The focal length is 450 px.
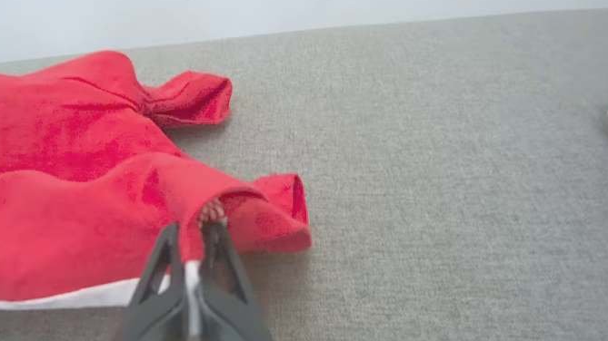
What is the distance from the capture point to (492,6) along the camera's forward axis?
0.611 meters

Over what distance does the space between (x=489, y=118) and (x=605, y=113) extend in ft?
0.205

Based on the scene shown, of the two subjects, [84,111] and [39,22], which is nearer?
[84,111]

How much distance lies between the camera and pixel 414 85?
309 mm

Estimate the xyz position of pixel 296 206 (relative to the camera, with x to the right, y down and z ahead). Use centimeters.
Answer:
(-0.4, 1.6, 19.5)

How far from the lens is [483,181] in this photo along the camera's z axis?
232mm

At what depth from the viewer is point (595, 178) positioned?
0.236m

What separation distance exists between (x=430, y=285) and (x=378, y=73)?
0.586 feet

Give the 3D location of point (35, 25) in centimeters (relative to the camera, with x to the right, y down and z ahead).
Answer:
(-37.0, -20.6, 57.7)

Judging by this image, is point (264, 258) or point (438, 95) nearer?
point (264, 258)

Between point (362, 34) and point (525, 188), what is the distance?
217 mm

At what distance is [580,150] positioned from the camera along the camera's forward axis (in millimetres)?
253

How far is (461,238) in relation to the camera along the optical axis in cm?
20.4

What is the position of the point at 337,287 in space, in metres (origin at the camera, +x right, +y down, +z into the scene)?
(0.013, 0.048, 0.183)

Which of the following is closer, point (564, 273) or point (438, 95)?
point (564, 273)

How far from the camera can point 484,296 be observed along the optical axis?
0.600 feet

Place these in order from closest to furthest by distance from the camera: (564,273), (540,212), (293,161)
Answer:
(564,273), (540,212), (293,161)

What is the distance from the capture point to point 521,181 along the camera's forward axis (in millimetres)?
232

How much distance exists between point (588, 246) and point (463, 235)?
0.048m

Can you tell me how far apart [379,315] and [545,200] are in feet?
0.330

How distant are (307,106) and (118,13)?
42.1cm

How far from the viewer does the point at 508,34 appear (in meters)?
0.381

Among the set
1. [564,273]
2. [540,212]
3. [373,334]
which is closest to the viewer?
[373,334]
